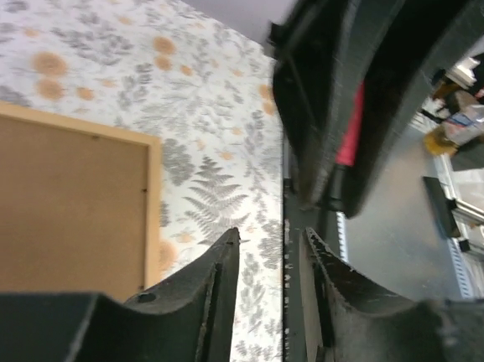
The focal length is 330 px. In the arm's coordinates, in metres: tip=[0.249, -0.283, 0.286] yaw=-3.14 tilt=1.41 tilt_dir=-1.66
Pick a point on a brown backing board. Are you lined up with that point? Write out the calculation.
Brown backing board: at (80, 181)
Where the gripper would land if lowered straight down: (145, 320)
Offset right in the picture ≈ -0.101 m
Offset up in the picture ≈ 0.142 m
Picture right, in the arm's axes = (cos(yaw), sin(yaw)) = (cos(-3.14), sin(-3.14)) = (-1.000, -0.002)
Picture up, in the arm's axes = (-sin(yaw), cos(yaw)) = (0.002, -1.000)
Move = offset right · picture right + offset up · picture up = -0.101 · (-1.000, -0.002) + 0.142 · (0.002, -1.000) = (0.101, -0.142) m
New position = tip + move = (0.249, -0.283) + (0.101, -0.142) = (0.350, -0.425) m
Length of the move = √(0.101² + (-0.142)²) = 0.174 m
Lined up (within 0.02 m)? 0.174 ≥ 0.02, so no
